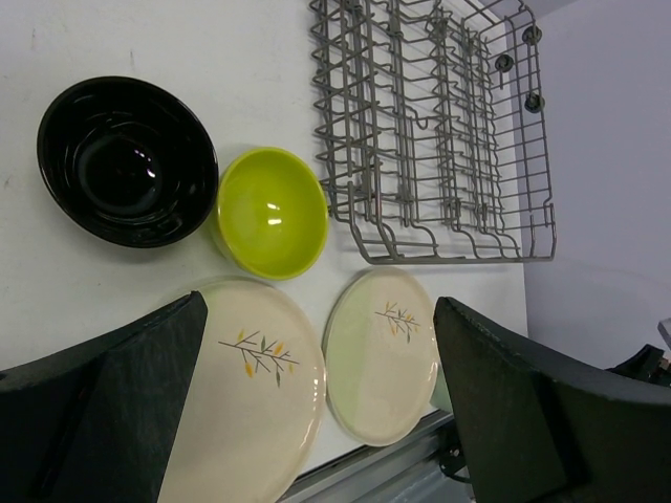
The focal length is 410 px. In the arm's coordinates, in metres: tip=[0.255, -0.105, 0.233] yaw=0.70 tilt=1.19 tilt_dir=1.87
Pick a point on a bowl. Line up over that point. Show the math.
Bowl: pixel (127, 157)
Where the gripper would land: (124, 305)
Error right in the image ≈ -0.012 m
Error up in the image ≈ 0.110 m
Image right, in the arm's axes = (cos(yaw), sin(yaw)) = (cos(0.70), sin(0.70)) = (0.765, 0.644)
Image up, in the arm's axes = (-sin(yaw), cos(yaw)) = (-0.644, 0.765)
Move = error right * image right + error up * image up = -0.012 * (0.765, 0.644) + 0.110 * (-0.644, 0.765) = (-0.080, 0.076) m
Goal = tip + move = (0.255, -0.105) + (-0.080, 0.076) = (0.175, -0.029) m
Distance to move = sqrt((-0.080)^2 + 0.076^2) = 0.110 m
Lined up before moving (within 0.02 m)? 0.110 >= 0.02, so no
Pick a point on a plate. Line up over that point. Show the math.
Plate: pixel (381, 350)
Where the gripper would land: (124, 305)
Error right in the image ≈ 0.295 m
Error up in the image ≈ -0.047 m
Image right, in the arm's axes = (cos(yaw), sin(yaw)) = (cos(0.70), sin(0.70)) = (0.765, 0.644)
Image up, in the arm's axes = (-sin(yaw), cos(yaw)) = (-0.644, 0.765)
Move = error right * image right + error up * image up = 0.295 * (0.765, 0.644) + (-0.047) * (-0.644, 0.765) = (0.256, 0.154) m
Goal = tip + move = (0.255, -0.105) + (0.256, 0.154) = (0.511, 0.049) m
Distance to move = sqrt(0.256^2 + 0.154^2) = 0.299 m
Lined up before moving (within 0.02 m)? 0.299 >= 0.02, so no
